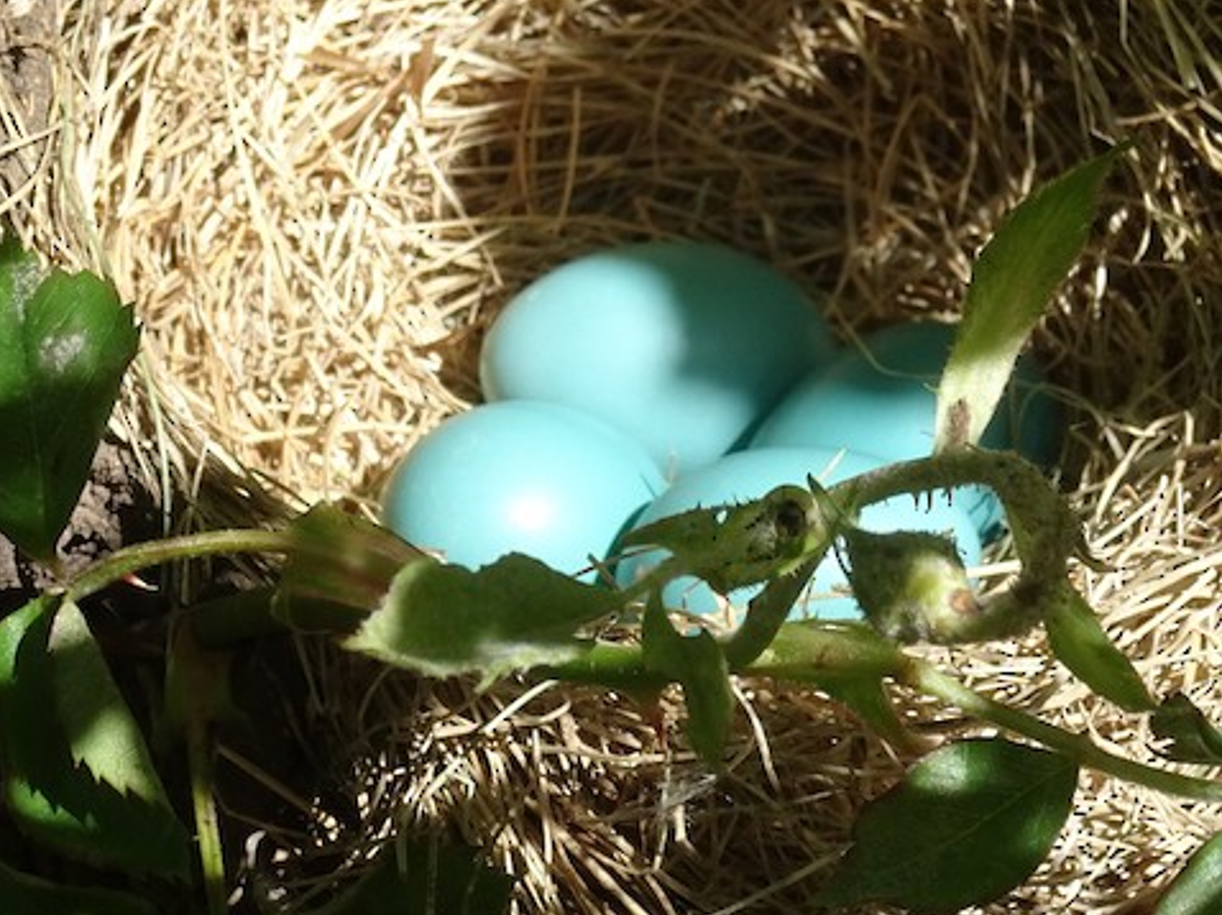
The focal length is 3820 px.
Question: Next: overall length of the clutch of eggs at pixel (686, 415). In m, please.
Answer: 0.054

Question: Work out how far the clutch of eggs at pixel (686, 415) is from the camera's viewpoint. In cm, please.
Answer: 32.7

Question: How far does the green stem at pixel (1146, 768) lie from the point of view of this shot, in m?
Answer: 0.222

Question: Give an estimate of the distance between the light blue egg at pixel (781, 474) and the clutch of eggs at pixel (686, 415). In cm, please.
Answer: 2.3

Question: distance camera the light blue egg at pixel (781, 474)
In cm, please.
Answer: 30.5

